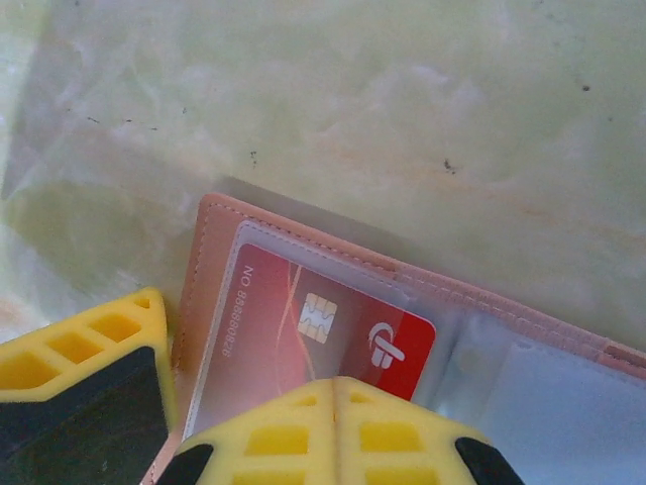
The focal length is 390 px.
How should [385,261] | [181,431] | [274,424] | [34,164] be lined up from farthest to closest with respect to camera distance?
[34,164]
[181,431]
[385,261]
[274,424]

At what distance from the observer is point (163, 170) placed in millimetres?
125

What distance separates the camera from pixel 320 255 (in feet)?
0.32

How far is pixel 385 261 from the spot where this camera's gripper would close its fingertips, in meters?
0.03

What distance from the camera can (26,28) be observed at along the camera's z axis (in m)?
0.14

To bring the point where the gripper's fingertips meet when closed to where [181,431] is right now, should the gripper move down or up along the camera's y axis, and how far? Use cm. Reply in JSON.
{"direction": "down", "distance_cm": 2.2}

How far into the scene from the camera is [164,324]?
10.7cm

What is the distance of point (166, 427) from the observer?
107 mm

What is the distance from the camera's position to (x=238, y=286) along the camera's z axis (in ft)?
0.35

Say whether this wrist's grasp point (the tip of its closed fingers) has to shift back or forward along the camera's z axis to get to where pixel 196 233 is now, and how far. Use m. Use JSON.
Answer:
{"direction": "forward", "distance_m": 0.022}

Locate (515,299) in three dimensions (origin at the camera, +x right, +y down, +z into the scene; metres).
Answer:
(0.043, 0.013, 0.088)

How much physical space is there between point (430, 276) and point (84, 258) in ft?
0.41

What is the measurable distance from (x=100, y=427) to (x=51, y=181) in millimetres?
105

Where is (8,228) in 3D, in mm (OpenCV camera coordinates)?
(-130, -6, 159)

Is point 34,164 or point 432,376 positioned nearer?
point 432,376

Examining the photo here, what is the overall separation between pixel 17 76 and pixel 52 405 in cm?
13.8

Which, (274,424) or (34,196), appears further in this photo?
(34,196)

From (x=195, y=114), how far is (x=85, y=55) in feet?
0.18

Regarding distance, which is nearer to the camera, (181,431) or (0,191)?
(181,431)

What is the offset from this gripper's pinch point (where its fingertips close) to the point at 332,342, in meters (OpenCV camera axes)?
(0.000, -0.012, 0.004)

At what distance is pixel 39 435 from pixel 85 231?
8.9 cm

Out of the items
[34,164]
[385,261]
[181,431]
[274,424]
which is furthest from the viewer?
[34,164]

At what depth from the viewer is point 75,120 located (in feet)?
0.46

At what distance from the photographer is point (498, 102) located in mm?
86

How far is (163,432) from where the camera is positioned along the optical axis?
0.11m

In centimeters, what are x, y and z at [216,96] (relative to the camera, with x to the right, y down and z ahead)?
(-3.2, -4.3, 11.5)

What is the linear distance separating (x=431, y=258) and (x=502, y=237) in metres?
0.02
